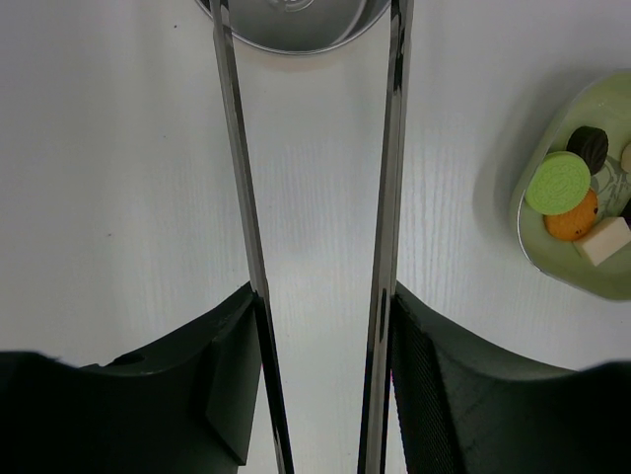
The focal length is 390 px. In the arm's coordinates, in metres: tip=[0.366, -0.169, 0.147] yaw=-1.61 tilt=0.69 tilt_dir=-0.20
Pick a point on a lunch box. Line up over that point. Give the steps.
Lunch box: at (292, 18)
Where the gripper would land: (301, 230)
Gap right in the picture ≈ -0.005 m
Gap up in the picture ≈ 0.136 m
Picture right, in the arm's axes = (cos(yaw), sin(yaw)) = (cos(-1.61), sin(-1.61)) = (-0.039, -0.999)
Picture up, in the arm's axes = (-sin(yaw), cos(yaw)) = (0.999, -0.039)
Move = gap right × picture right + gap up × picture up = -0.005 × (-0.039, -0.999) + 0.136 × (0.999, -0.039) = (0.136, 0.000) m
Goal = tip + move = (0.366, -0.169) + (0.136, 0.000) = (0.502, -0.169) m
Distance to move = √(0.136² + 0.000²) = 0.136 m
Lined up already (within 0.02 m)? 0.136 ≥ 0.02, so no
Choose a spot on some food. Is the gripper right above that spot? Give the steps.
Food: at (570, 194)
Where the gripper would land: (301, 230)
Gap right in the picture ≈ 0.187 m
Gap up in the picture ≈ 0.025 m
Picture right, in the arm's axes = (cos(yaw), sin(yaw)) = (cos(-1.61), sin(-1.61)) = (-0.039, -0.999)
Picture up, in the arm's axes = (-sin(yaw), cos(yaw)) = (0.999, -0.039)
Move = gap right × picture right + gap up × picture up = 0.187 × (-0.039, -0.999) + 0.025 × (0.999, -0.039) = (0.018, -0.188) m
Goal = tip + move = (0.366, -0.169) + (0.018, -0.188) = (0.384, -0.357) m
Distance to move = √(0.018² + (-0.188)²) = 0.189 m
Lined up (within 0.02 m)? 0.189 ≥ 0.02, so no
